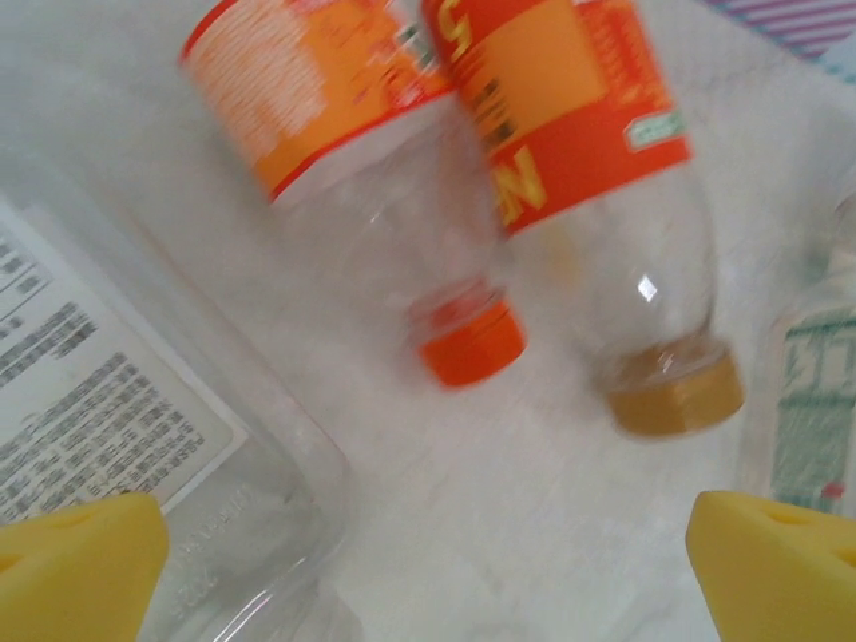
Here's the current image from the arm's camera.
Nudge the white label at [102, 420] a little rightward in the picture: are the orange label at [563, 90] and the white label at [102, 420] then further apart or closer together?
closer together
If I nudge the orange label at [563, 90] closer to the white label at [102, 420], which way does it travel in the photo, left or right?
left
